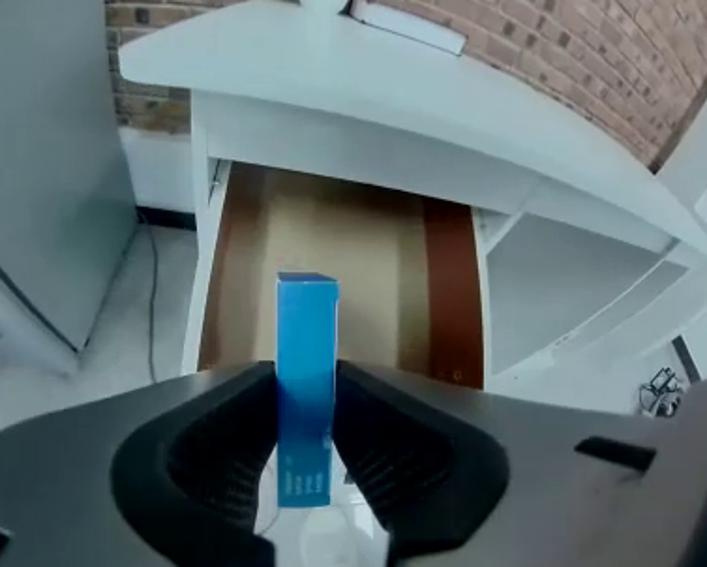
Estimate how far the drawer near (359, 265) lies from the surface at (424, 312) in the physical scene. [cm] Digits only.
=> 11.6
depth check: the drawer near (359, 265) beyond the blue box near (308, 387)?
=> yes
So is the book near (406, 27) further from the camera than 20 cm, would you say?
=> yes
